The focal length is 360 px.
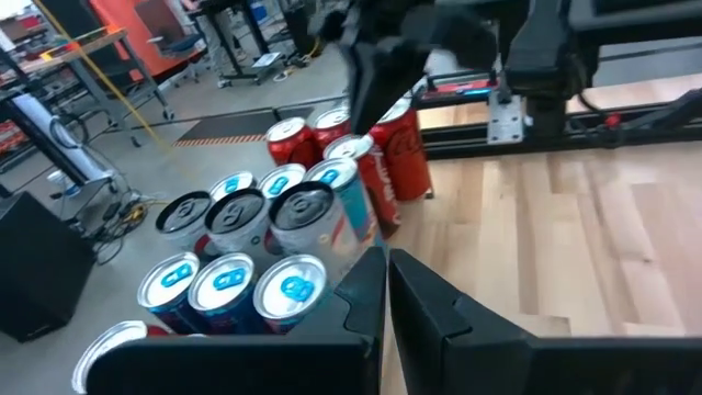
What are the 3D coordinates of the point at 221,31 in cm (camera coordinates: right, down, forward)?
(-146.5, -186.6, 388.2)

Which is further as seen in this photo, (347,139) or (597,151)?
(597,151)

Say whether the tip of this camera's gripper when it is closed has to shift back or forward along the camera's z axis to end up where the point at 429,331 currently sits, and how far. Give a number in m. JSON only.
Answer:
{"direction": "back", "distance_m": 0.045}

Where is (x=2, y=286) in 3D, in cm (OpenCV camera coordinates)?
(-167.3, 41.0, 167.8)

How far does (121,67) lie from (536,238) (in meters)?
4.737

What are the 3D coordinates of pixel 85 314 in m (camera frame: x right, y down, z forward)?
(-1.467, 0.618, 1.915)

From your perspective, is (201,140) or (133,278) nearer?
(133,278)

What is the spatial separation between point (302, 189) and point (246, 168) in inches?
96.45

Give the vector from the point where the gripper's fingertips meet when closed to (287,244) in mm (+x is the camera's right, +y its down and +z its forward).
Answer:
(-58, 12, 150)

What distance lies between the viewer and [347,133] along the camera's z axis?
1.399 ft

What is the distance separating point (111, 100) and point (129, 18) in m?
1.102

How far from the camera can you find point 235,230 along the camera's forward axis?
0.901 feet

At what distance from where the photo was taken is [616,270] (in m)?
0.363

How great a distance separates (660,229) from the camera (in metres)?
0.383

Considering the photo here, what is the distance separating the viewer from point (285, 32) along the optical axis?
4.482 metres

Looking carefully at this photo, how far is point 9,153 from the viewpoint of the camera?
13.353ft

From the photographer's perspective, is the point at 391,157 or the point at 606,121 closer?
the point at 391,157

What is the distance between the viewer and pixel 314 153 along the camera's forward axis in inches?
18.10

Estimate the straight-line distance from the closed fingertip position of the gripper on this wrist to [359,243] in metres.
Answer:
0.198

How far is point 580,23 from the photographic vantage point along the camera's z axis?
0.677 metres

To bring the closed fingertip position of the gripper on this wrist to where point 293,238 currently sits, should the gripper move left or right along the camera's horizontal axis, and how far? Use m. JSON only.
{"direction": "left", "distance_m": 0.054}

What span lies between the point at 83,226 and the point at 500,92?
3091 millimetres

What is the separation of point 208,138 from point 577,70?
3263mm

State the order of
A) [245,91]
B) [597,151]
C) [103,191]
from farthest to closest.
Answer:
[245,91], [103,191], [597,151]

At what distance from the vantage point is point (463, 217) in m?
0.483

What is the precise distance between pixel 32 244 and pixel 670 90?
8.633 feet

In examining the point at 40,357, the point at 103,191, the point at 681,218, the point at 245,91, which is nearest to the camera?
the point at 681,218
